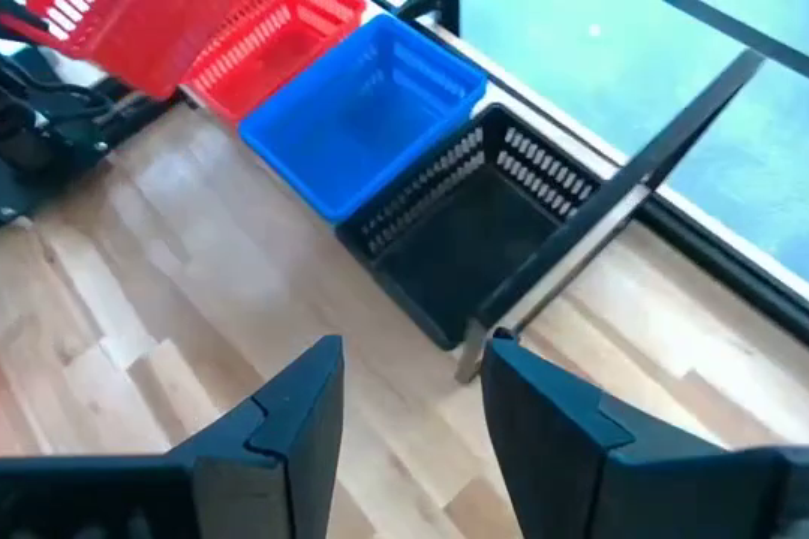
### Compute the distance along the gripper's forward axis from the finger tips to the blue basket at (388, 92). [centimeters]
Something like 35.8 centimeters.

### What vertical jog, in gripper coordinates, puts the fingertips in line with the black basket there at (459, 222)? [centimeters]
The gripper should go 4.2 centimeters down.

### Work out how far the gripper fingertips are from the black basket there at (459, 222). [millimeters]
281 millimeters in a straight line.

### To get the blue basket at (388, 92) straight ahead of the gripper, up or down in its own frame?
Move up.

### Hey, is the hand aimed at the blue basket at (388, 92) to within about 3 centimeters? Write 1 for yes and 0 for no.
0

